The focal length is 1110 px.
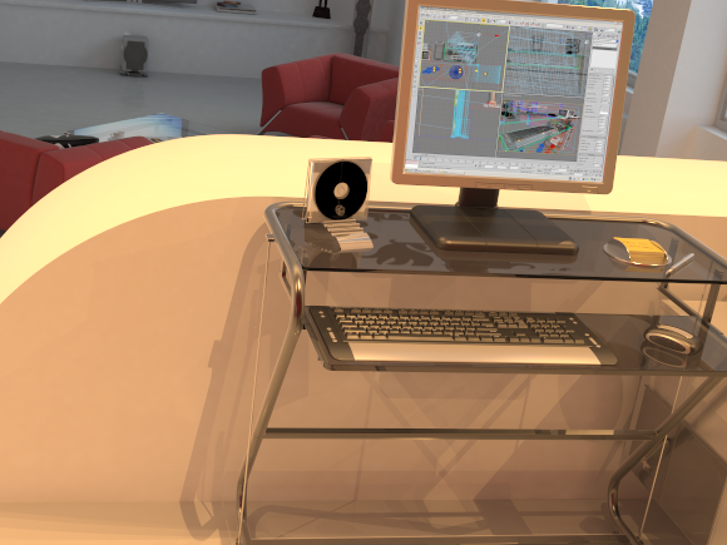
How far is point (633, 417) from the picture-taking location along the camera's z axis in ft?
8.70

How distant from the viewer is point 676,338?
2082 millimetres

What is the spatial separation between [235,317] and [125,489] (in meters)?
0.48

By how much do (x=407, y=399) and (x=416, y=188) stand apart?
1.58 feet

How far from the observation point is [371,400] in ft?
8.29

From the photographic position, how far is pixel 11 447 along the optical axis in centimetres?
236

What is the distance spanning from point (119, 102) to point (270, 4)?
285 centimetres

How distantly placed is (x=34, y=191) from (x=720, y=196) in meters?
4.34

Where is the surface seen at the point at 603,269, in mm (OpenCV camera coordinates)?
(450, -4, 2135)

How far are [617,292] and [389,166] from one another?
1.95 feet

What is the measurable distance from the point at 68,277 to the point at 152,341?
0.23 metres

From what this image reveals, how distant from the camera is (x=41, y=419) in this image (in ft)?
7.72

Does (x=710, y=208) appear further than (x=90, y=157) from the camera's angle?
No

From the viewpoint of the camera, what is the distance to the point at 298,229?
2.14 metres

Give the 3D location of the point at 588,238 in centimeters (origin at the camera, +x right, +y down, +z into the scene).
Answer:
(46, -7, 231)

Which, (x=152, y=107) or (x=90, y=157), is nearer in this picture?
(x=90, y=157)

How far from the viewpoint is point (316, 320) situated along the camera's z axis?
200 centimetres

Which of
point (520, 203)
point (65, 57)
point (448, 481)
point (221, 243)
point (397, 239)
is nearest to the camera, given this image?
point (397, 239)

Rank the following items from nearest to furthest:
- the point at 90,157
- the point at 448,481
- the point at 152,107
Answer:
the point at 448,481
the point at 90,157
the point at 152,107

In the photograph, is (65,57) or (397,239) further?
(65,57)

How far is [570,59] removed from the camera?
2.19 meters

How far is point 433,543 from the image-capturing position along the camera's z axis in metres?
2.44

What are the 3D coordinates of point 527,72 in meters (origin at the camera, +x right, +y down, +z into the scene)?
(0.31, -0.38, 2.17)
